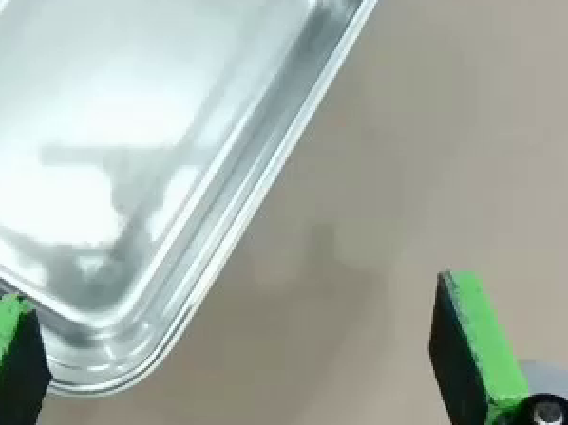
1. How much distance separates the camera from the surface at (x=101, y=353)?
22.7cm
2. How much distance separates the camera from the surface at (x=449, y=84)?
26.8cm
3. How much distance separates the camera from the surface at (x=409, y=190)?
26.4cm
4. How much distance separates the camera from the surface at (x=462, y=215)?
27.0cm
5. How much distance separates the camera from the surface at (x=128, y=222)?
23.9cm
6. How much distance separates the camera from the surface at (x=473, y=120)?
27.0cm
